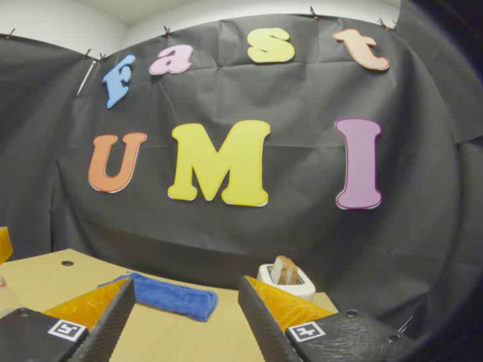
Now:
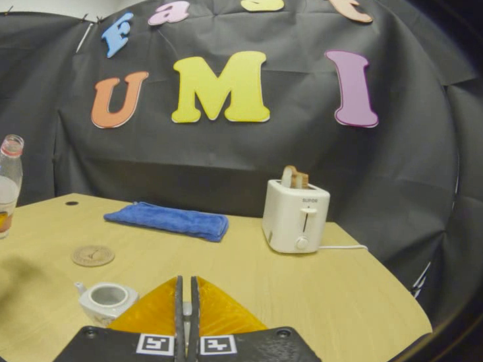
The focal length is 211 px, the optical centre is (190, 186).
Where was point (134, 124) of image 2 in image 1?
[130, 193]
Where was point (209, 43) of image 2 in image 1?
[211, 106]
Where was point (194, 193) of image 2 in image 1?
[186, 268]
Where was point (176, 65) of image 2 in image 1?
[175, 132]
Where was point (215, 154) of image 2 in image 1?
[209, 235]
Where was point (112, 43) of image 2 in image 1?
[112, 90]
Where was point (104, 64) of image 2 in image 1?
[103, 115]
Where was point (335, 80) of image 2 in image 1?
[341, 156]
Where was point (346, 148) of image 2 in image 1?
[344, 231]
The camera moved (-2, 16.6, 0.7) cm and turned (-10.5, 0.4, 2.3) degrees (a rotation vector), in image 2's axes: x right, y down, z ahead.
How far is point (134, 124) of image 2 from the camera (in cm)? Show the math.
Same point in image 1: (130, 193)
Lens distortion: too large to triangulate
Estimated depth: about 77.0 cm
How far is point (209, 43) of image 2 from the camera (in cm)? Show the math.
Same point in image 1: (211, 106)
Lens distortion: too large to triangulate
Estimated depth: about 62.5 cm
